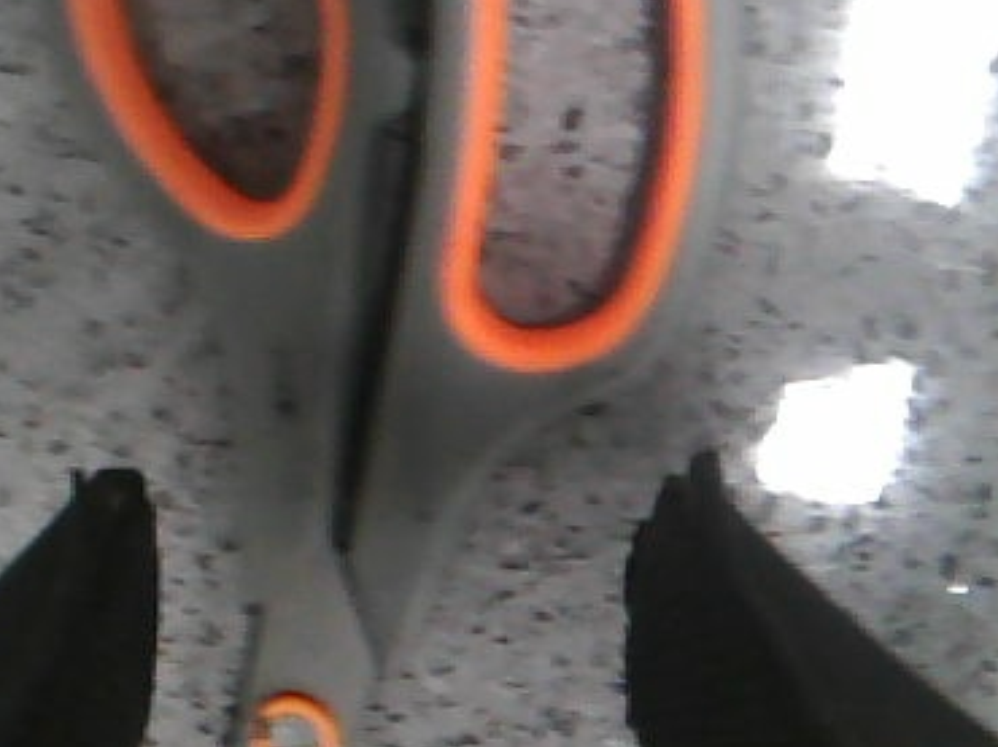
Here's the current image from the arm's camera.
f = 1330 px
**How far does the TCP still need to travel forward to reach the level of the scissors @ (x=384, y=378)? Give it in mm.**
37

